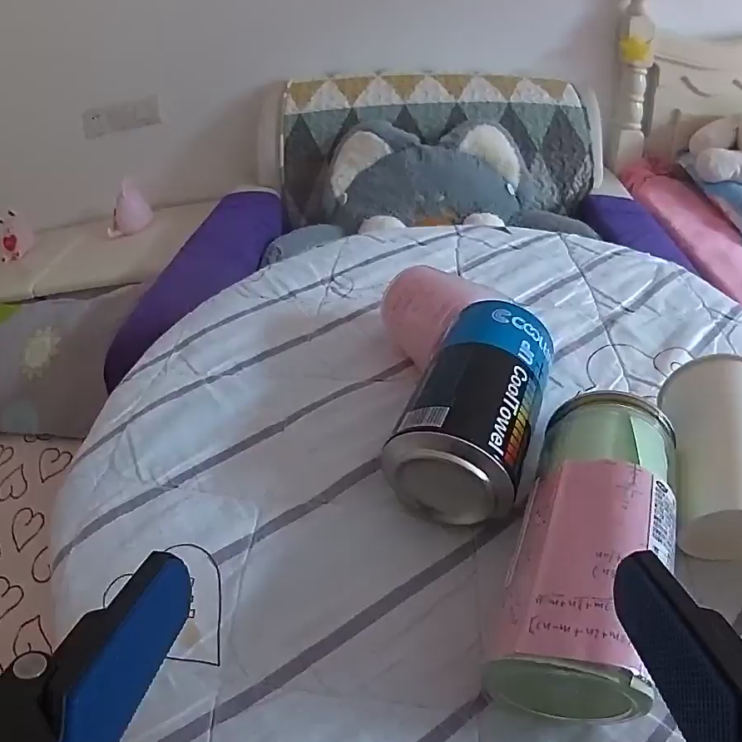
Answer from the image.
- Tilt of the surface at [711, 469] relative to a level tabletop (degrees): 29
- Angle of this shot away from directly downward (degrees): 51
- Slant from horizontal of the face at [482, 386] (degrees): 8
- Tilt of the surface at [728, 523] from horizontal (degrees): 85
